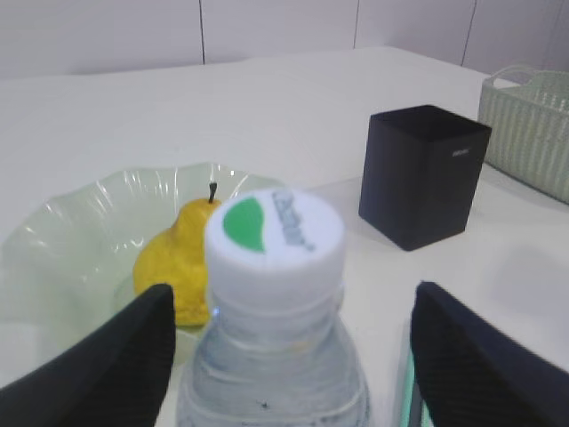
What distance lies between the basket at pixel (526,115) and the tips of the gripper, in mm?
=> 450 millimeters
Give me the side offset to the plate at pixel (68,260), measured from the fingertips. (Unit: mm)
=> left 163 millimeters
How far does the hand have to reach forward to get level with the plate at pixel (68,260), in mm?
=> 185 millimeters
